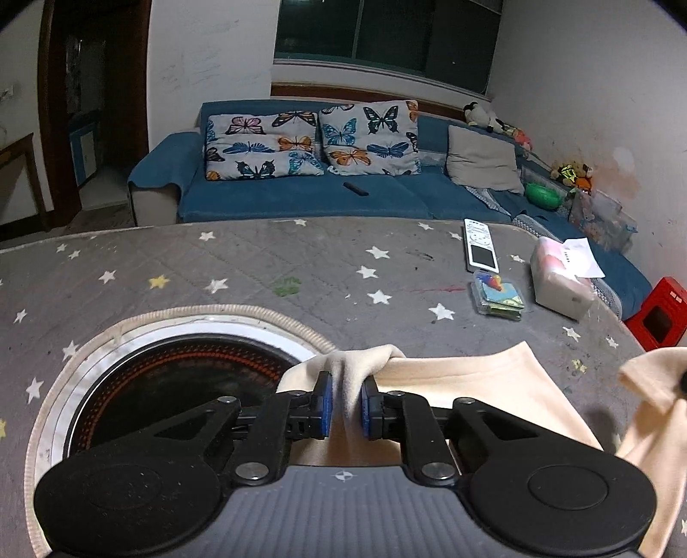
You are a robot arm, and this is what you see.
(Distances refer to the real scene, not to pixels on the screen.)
The Euclidean distance from the point at 365,229 to the point at 165,206 measures 98 cm.
The Euclidean distance from the point at 540,274 to the point at 114,206 measures 264 cm.
The Euclidean distance from the point at 572,310 to the point at 136,309 measures 54 cm.
The distance between the lens and the point at 540,274 is 38 cm.
The range from the camera to the point at 572,310 is 36 cm.
In this image, the depth of the point at 136,309 is roughly 28 cm.
Of the point at 365,229 and the point at 114,206, nearest the camera position is the point at 365,229.
